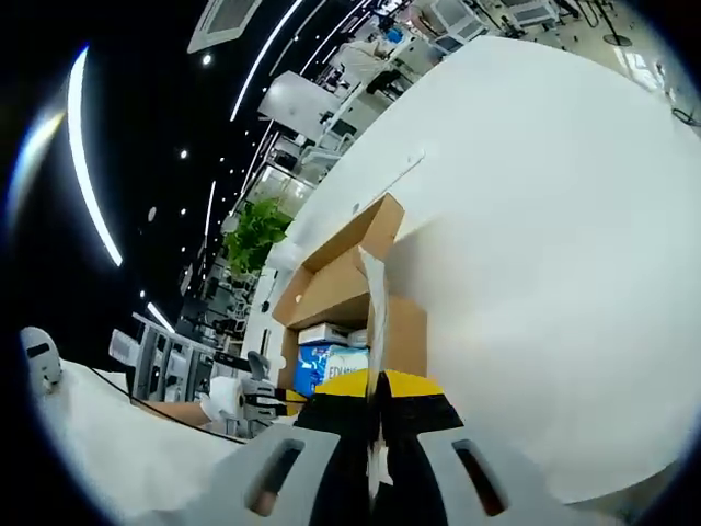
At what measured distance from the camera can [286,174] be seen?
5292mm

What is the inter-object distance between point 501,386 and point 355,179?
0.730m

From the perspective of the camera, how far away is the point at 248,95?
3413 mm

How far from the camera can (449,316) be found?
0.259 m

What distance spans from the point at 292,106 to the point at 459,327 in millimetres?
6089

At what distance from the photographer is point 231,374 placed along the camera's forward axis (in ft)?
6.413

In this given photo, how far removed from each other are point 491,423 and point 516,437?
32mm

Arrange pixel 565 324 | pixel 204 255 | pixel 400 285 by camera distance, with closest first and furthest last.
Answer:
pixel 565 324 → pixel 400 285 → pixel 204 255

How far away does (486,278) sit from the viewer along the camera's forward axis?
0.236 metres

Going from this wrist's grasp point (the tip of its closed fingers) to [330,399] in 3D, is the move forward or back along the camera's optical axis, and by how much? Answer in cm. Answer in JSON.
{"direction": "back", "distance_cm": 4.7}

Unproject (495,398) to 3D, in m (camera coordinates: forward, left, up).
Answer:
(0.171, -0.120, -0.124)

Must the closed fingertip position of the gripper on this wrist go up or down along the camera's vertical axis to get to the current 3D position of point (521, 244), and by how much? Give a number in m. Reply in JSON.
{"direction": "up", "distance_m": 0.081}

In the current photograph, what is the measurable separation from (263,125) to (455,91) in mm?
6060

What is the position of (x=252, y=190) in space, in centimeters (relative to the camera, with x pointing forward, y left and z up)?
(530.7, 311.3, 206.7)

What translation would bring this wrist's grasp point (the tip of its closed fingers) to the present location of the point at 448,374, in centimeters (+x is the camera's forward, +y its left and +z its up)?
(9.9, -7.6, -6.2)

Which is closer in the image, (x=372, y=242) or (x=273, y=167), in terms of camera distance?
(x=372, y=242)

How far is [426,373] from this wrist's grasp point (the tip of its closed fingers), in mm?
151

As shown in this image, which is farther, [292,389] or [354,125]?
[354,125]

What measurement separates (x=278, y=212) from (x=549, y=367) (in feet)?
3.075

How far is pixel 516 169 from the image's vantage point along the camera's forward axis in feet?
0.797

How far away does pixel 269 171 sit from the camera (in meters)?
5.239

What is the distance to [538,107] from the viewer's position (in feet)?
0.733

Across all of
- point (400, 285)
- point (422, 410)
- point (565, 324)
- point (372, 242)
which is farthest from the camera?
point (400, 285)

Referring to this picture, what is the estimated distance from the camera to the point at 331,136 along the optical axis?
3149 mm

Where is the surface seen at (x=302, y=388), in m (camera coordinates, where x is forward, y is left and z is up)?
(0.357, 0.119, -0.213)

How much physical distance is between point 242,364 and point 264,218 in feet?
2.279

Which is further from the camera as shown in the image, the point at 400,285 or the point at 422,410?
the point at 400,285
